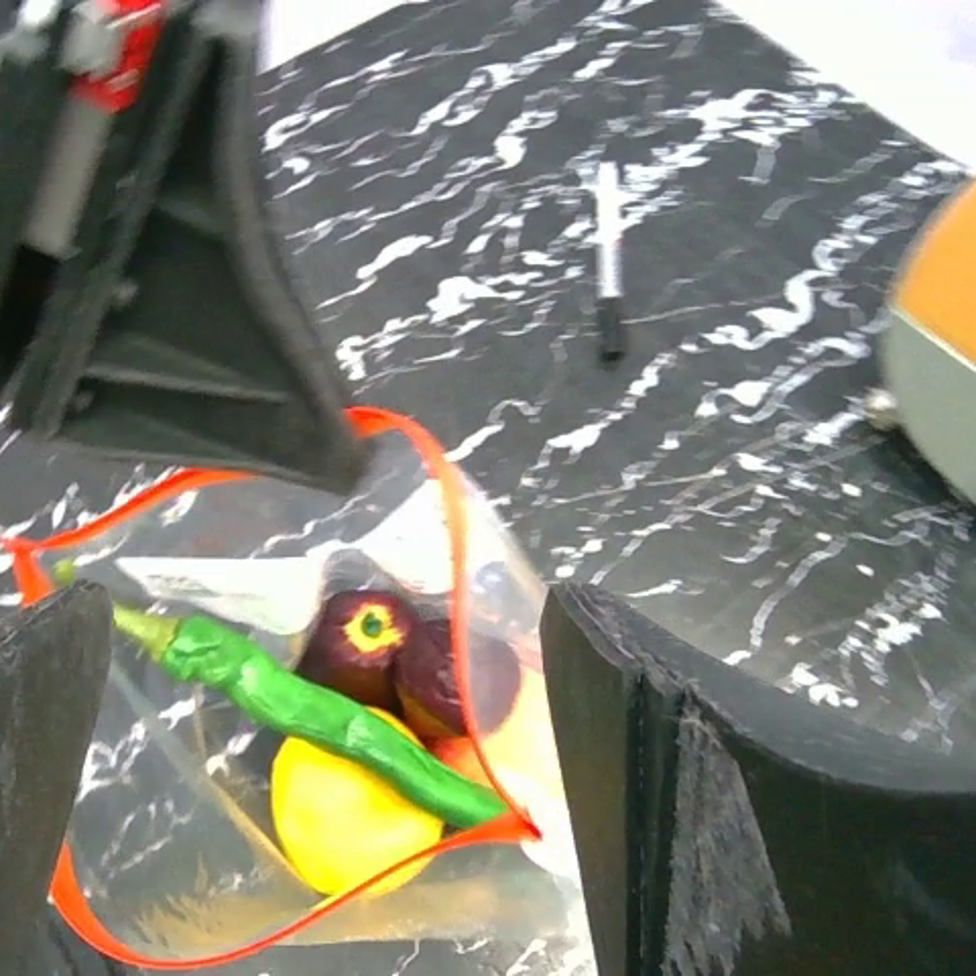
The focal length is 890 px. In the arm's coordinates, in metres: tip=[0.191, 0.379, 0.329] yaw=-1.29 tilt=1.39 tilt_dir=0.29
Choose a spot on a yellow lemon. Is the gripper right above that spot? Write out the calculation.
Yellow lemon: pixel (352, 814)
Spot straight below the gripper: (379, 816)
Offset right in the picture ~ -0.010 m
Offset up in the picture ~ 0.001 m
Picture right, in the arm's axes = (cos(yaw), sin(yaw)) = (cos(-1.29), sin(-1.29)) = (0.277, -0.961)
Picture up, in the arm's axes = (-sin(yaw), cos(yaw)) = (0.961, 0.277)
Move = offset right * picture right + offset up * picture up = -0.010 * (0.277, -0.961) + 0.001 * (0.961, 0.277) = (-0.002, 0.010) m
New position = tip + move = (0.191, 0.379) + (-0.002, 0.010) = (0.189, 0.389) m
Distance to move = sqrt((-0.002)**2 + 0.010**2) = 0.010 m
Lined up (within 0.02 m)? 0.010 < 0.02, so yes
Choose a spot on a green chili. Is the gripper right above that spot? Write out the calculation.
Green chili: pixel (326, 704)
Spot straight below the gripper: (379, 816)
Offset right in the picture ~ -0.017 m
Offset up in the picture ~ 0.034 m
Picture right, in the arm's axes = (cos(yaw), sin(yaw)) = (cos(-1.29), sin(-1.29)) = (0.277, -0.961)
Picture up, in the arm's axes = (-sin(yaw), cos(yaw)) = (0.961, 0.277)
Move = offset right * picture right + offset up * picture up = -0.017 * (0.277, -0.961) + 0.034 * (0.961, 0.277) = (0.028, 0.026) m
New position = tip + move = (0.191, 0.379) + (0.028, 0.026) = (0.219, 0.405) m
Distance to move = sqrt(0.028**2 + 0.026**2) = 0.038 m
Lined up (within 0.02 m)? 0.038 >= 0.02, so no
